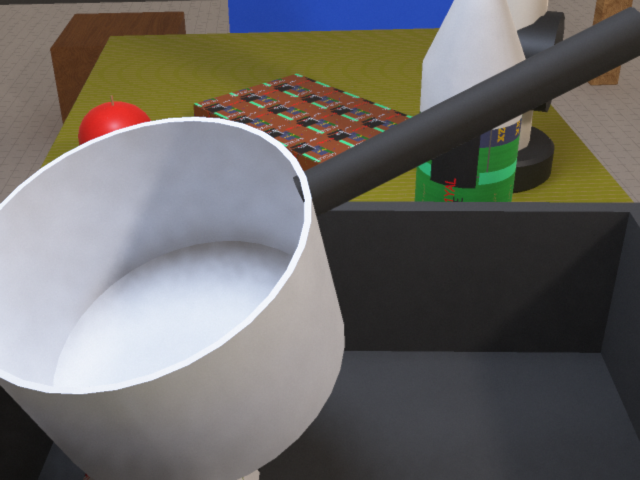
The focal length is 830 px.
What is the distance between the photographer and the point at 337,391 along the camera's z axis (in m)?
0.570

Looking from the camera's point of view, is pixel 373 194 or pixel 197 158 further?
pixel 373 194

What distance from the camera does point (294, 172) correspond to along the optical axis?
0.397 metres

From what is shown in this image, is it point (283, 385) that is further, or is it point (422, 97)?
point (422, 97)

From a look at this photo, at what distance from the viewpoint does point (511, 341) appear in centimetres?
60.2

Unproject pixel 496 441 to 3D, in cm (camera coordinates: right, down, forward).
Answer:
(11.2, 12.8, 52.8)

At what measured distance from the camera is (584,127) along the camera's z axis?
3.201 m

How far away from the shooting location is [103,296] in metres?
0.489

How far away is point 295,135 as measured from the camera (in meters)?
0.916

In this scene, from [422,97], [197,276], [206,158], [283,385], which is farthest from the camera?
[422,97]

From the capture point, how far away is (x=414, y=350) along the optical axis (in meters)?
0.608

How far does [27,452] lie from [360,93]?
715mm

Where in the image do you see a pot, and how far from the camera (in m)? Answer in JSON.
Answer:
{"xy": [199, 260], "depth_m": 0.493}

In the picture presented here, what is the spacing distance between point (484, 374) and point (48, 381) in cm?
29.8

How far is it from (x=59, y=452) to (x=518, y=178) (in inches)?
20.03

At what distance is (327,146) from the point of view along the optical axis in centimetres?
88.9

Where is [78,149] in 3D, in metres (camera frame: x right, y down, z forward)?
(-0.128, -0.048, 0.438)

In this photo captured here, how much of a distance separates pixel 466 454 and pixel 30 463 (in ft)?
0.867
